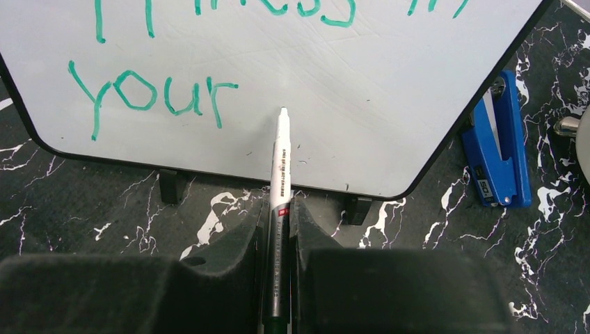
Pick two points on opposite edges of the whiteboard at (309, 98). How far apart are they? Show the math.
Real span ≈ 29.4 cm
Edges: (21, 98), (471, 98)
Span in the image = 471 - 21 = 450 px
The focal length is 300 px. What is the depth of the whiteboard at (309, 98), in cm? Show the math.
Depth = focal length × real span / span in the image = 300 × 29.4 / 450 = 19.6 cm
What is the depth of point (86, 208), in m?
0.241
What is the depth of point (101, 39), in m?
0.168
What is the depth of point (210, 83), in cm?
18.9
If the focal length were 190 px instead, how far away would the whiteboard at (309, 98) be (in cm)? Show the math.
Depth = focal length × real span / span in the image = 190 × 29.4 / 450 = 12.4 cm
